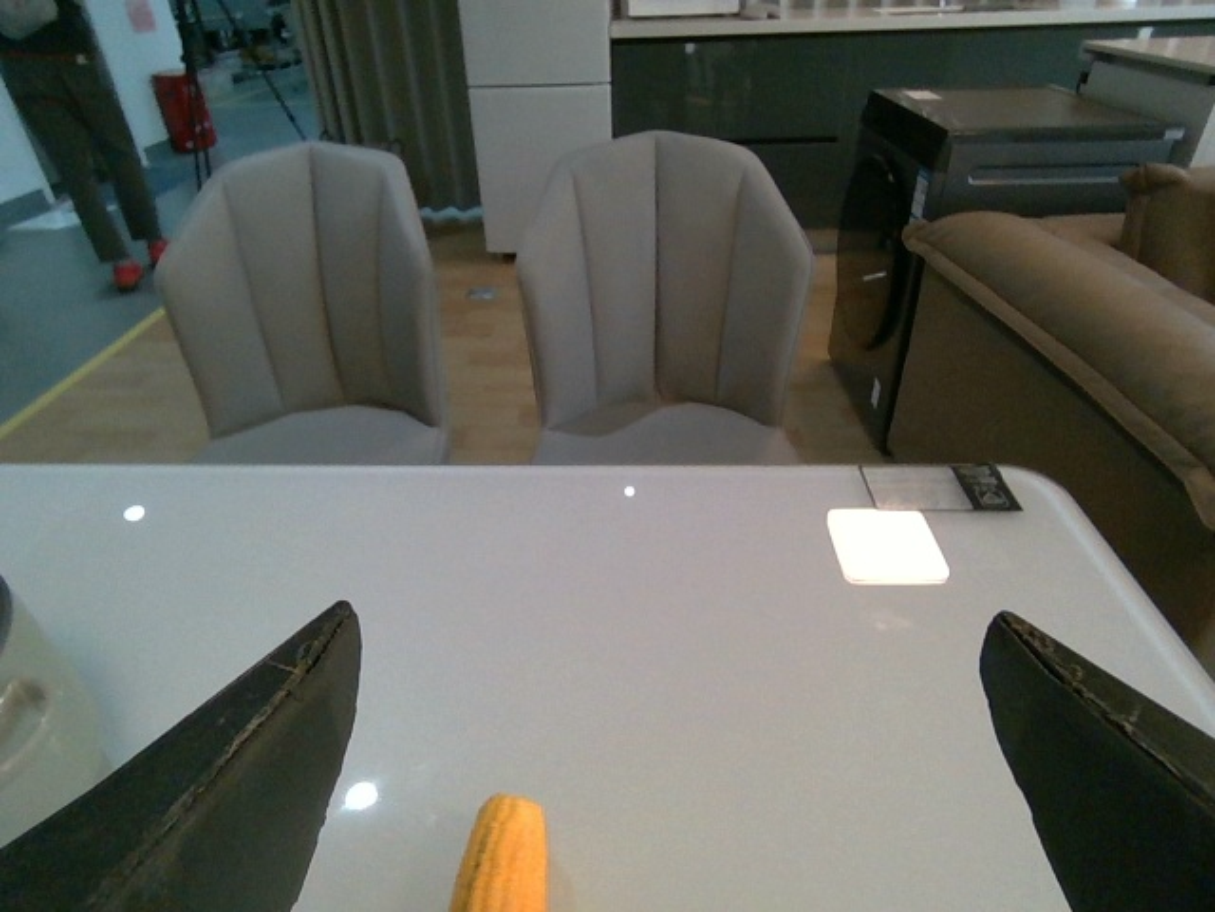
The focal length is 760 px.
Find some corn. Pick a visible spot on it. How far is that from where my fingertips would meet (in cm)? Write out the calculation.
Where the fingertips would meet: at (667, 635), depth ~ 10.0 cm
Corn: at (502, 855), depth ~ 36.9 cm
Forward = object depth - fingertip depth = 36.9 - 10.0 = 26.9 cm
Right of the fingertips ~ -6.0 cm
Down from the fingertips ~ 16.9 cm
Total distance = sqrt(forward**2 + right**2 + down**2) = sqrt(26.9**2 + (-6.0)**2 + 16.9**2) = 32.3 cm
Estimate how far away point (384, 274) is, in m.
1.227
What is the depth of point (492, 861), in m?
0.366
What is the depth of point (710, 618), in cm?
59.7
